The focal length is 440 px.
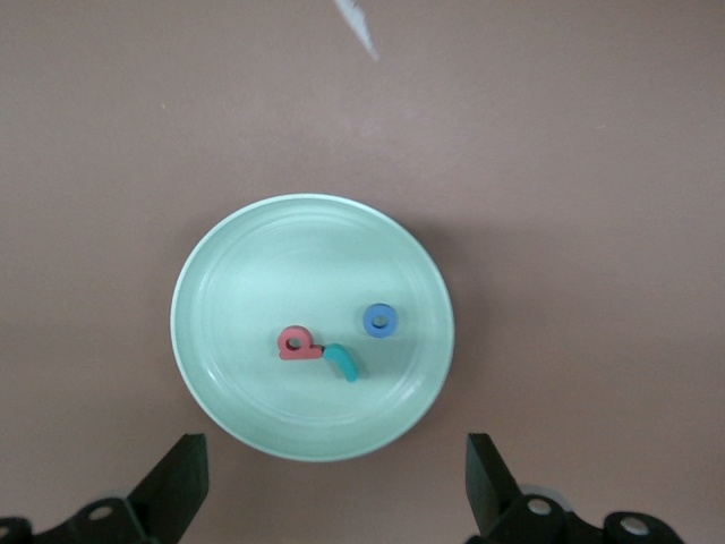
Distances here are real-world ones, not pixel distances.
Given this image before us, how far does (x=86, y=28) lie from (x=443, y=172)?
0.852 feet

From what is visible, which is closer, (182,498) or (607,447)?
(182,498)

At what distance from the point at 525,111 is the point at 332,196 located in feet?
0.479

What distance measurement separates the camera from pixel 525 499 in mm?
108

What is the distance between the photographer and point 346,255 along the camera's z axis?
1.036 ft

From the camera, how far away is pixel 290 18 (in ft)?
0.952

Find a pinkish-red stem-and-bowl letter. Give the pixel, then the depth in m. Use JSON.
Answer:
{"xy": [297, 342], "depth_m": 0.331}

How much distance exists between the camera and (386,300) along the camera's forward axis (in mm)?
324

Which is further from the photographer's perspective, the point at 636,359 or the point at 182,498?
the point at 636,359

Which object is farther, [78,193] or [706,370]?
[706,370]

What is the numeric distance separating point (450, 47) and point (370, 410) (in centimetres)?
26.5

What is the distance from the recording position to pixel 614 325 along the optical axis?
333mm

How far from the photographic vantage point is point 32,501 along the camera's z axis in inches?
14.51

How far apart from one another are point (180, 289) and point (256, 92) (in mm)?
145

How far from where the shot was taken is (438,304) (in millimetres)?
306

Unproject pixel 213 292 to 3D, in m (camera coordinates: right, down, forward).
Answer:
(-0.110, 0.012, 0.316)

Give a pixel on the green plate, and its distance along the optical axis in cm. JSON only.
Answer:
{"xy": [238, 285], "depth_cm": 31.9}

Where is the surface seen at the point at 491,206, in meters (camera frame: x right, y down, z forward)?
(0.090, -0.050, 0.315)

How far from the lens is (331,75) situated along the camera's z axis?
0.297 meters
